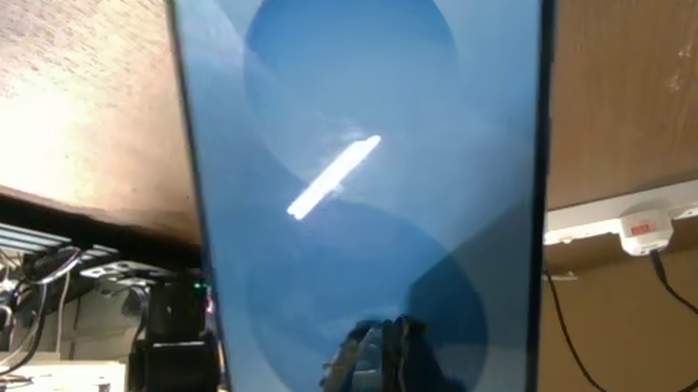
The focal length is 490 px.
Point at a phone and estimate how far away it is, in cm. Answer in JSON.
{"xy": [363, 15], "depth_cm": 8.0}
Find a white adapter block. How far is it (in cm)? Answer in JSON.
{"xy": [689, 199], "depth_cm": 50.9}
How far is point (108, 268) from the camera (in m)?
0.468
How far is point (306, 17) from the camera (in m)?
0.081
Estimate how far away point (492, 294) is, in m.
0.093
